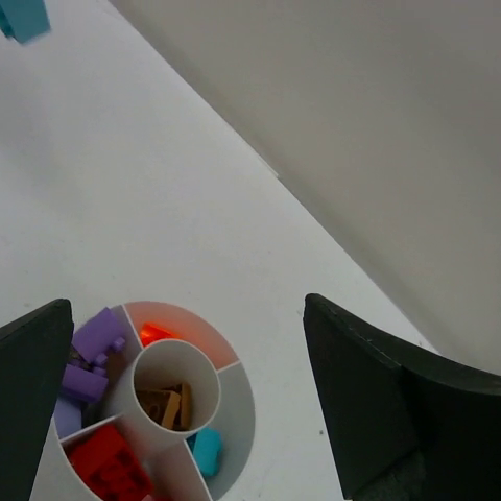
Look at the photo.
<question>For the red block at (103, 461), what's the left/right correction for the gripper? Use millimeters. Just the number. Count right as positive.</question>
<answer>-55</answer>
